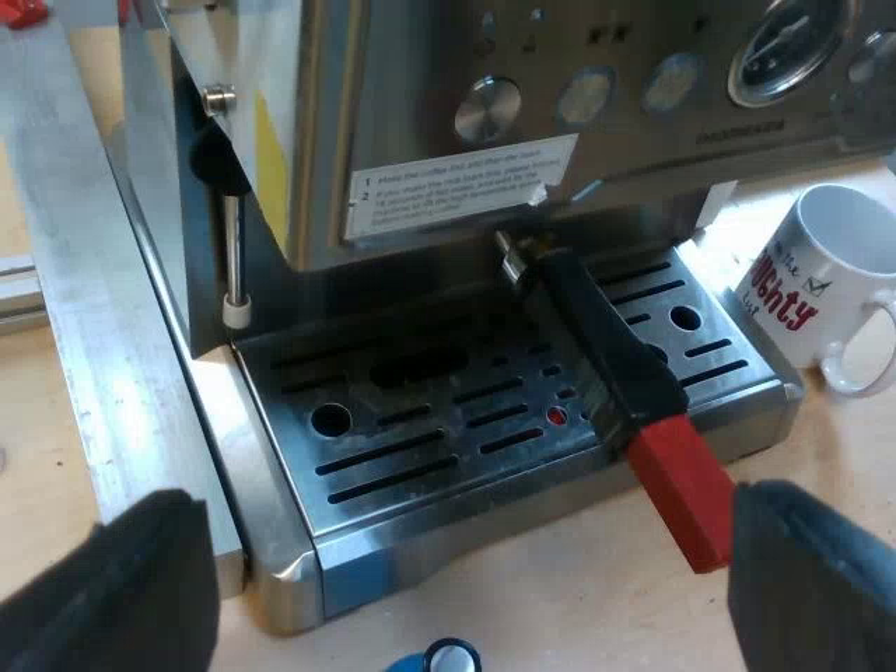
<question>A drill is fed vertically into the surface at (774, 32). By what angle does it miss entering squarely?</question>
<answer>roughly 89°</answer>
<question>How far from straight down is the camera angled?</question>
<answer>roughly 40°</answer>
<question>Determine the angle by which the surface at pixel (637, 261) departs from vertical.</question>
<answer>roughly 88°</answer>
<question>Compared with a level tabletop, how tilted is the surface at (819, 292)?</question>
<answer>roughly 89°</answer>
